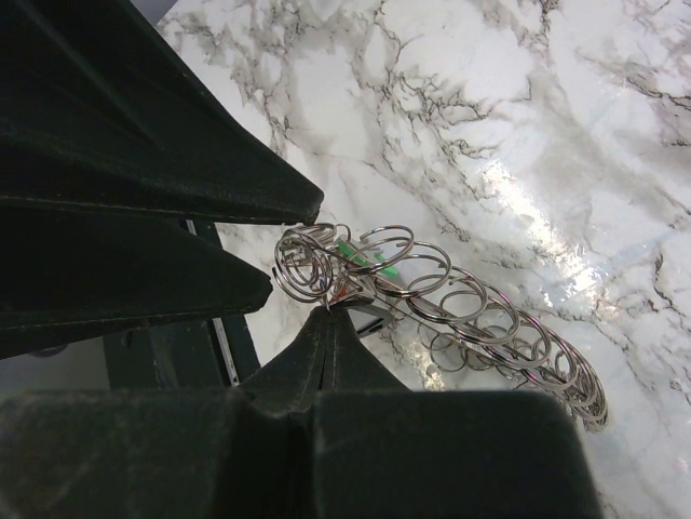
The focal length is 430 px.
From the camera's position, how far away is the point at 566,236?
23.1cm

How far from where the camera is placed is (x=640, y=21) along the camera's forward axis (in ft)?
0.782

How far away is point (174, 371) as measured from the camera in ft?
1.150

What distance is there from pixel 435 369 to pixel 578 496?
8.93 inches

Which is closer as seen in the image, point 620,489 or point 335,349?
point 335,349

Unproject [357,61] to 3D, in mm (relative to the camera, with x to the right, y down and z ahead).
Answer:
(8, -160, 337)

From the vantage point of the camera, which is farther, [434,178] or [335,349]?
[434,178]

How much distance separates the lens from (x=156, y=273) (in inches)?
4.49

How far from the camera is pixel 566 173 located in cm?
23.8

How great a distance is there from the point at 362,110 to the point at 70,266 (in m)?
0.260

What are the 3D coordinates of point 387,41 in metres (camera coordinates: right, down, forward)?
(0.030, -0.171, 0.327)

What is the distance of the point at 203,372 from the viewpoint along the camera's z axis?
336 mm

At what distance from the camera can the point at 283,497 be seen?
0.164ft

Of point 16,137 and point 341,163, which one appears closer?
point 16,137

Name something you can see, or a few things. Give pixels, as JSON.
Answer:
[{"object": "keyring", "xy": [454, 292]}]

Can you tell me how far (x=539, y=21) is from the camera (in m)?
0.269

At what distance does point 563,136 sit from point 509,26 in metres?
0.092

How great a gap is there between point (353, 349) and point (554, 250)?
173 millimetres
